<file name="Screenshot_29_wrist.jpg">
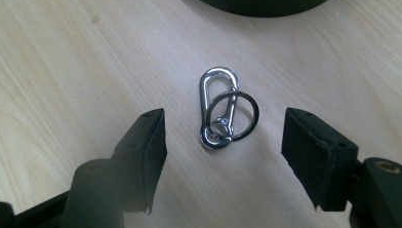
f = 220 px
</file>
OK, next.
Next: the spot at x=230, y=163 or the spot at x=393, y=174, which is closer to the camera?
The spot at x=393, y=174.
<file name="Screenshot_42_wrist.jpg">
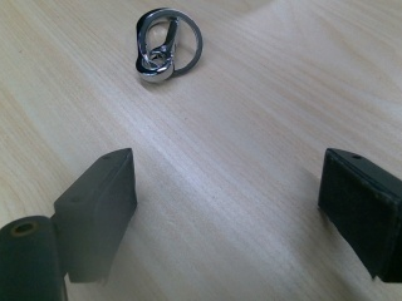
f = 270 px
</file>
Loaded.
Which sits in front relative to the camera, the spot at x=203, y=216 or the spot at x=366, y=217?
The spot at x=366, y=217.
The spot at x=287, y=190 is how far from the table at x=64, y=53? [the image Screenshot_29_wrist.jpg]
159 mm.
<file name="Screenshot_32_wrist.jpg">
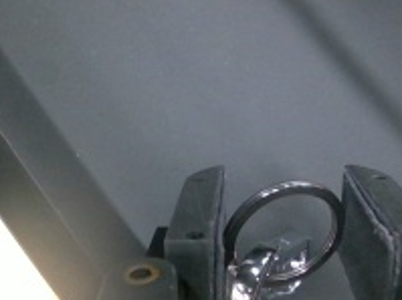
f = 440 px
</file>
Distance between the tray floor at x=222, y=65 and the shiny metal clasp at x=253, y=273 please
75 mm.
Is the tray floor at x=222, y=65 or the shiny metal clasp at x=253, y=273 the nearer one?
The shiny metal clasp.
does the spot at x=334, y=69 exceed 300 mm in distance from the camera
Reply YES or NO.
NO.
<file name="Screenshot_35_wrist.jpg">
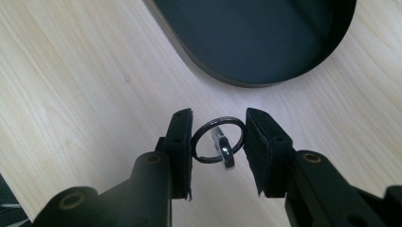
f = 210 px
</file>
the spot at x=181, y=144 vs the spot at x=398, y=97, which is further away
The spot at x=398, y=97.
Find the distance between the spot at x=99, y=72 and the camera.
195 mm.
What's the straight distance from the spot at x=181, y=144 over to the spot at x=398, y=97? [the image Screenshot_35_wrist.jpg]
230 mm.
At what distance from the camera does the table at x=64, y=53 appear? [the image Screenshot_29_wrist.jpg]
144 mm.
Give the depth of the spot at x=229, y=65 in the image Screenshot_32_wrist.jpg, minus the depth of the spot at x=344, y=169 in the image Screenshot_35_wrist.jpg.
-41 mm.
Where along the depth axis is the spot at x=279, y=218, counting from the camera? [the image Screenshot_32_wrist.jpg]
140 mm.
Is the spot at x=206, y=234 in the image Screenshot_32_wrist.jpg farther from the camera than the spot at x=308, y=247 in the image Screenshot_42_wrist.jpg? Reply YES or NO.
NO.
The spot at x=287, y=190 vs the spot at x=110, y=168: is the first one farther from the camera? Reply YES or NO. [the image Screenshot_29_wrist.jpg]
YES.
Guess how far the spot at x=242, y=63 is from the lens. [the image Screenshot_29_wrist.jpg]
138 mm.
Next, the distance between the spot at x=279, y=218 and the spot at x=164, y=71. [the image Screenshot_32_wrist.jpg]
63 mm.
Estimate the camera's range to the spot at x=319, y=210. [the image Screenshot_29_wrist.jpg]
119 mm.
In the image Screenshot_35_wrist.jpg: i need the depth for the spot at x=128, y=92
195 mm.
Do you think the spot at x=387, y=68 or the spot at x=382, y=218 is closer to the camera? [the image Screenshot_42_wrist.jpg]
The spot at x=382, y=218.
